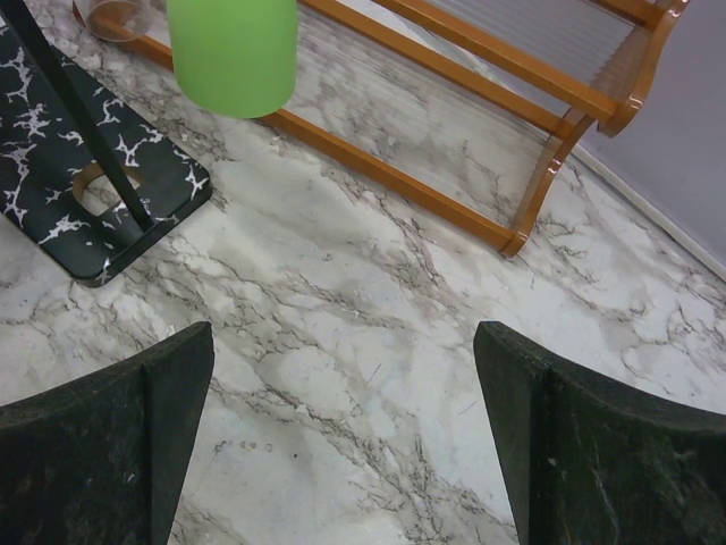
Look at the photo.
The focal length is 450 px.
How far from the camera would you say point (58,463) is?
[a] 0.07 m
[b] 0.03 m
a
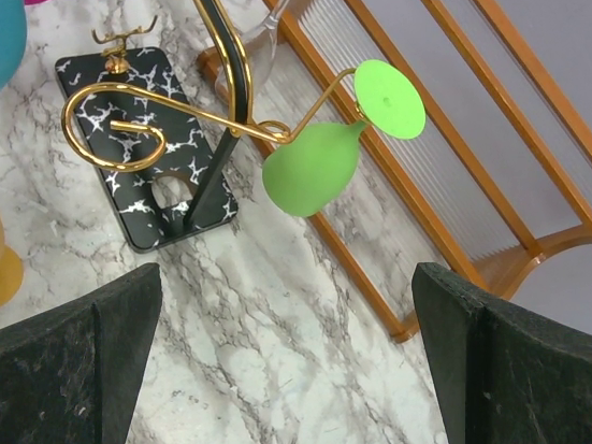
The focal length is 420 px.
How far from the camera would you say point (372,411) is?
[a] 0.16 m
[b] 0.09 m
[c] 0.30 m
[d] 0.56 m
d
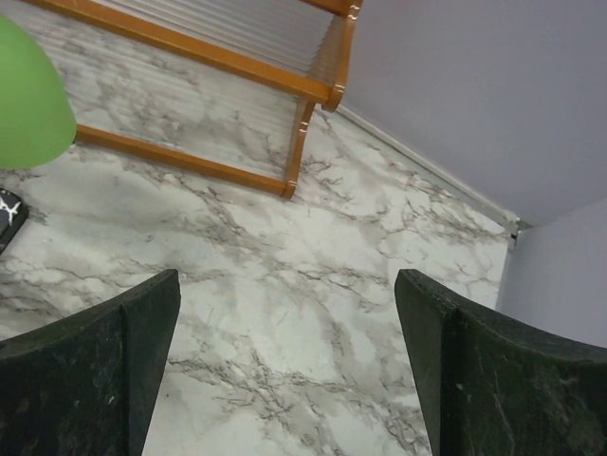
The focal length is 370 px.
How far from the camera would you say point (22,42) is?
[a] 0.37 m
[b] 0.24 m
b
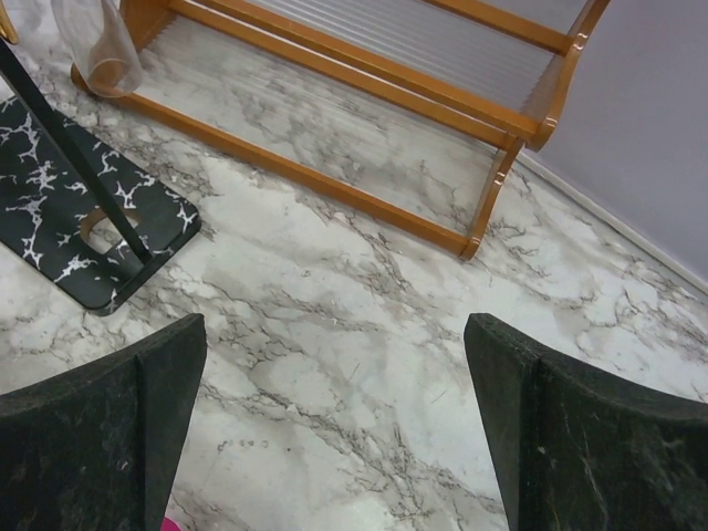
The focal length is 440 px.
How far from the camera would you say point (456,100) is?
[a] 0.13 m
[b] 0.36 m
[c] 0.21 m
b
